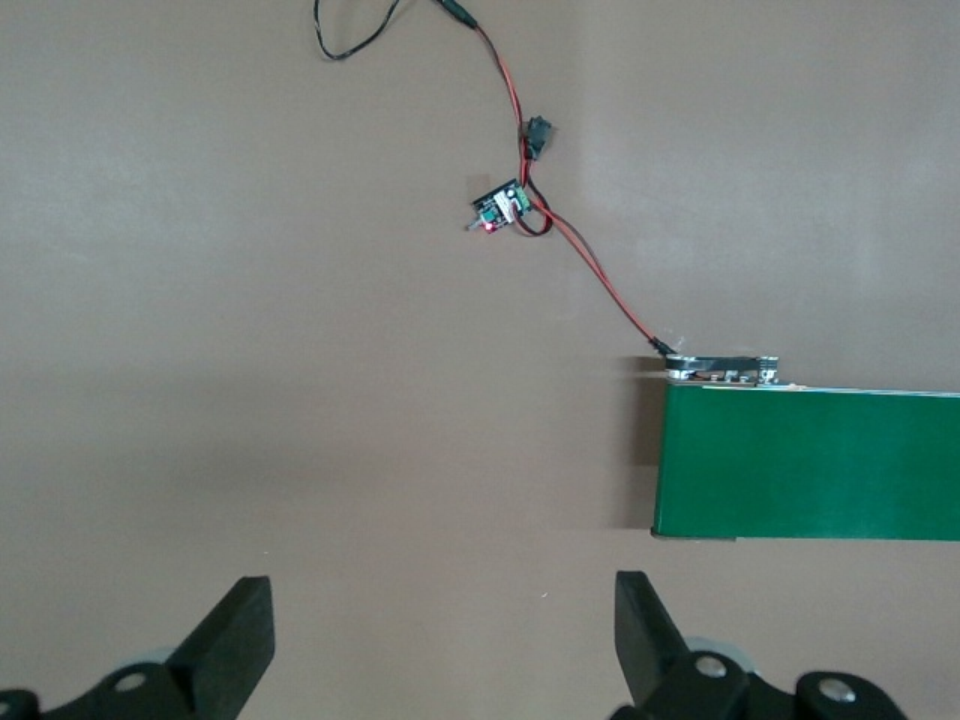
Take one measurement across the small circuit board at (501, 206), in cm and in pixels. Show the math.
Real span ≈ 6.2 cm
Edges: (469, 224), (525, 194)
Span in the image = √((525 − 469)² + (224 − 194)²) = 64 px
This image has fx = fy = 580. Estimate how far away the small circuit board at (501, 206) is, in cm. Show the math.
Distance from the camera = focal length × real span ÷ span in the image = 580 × 6.2 ÷ 64 = 56.2 cm
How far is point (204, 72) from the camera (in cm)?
54.6
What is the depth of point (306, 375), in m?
0.59
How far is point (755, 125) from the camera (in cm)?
57.9
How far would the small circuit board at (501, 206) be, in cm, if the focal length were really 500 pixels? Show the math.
Distance from the camera = focal length × real span ÷ span in the image = 500 × 6.2 ÷ 64 = 48.4 cm
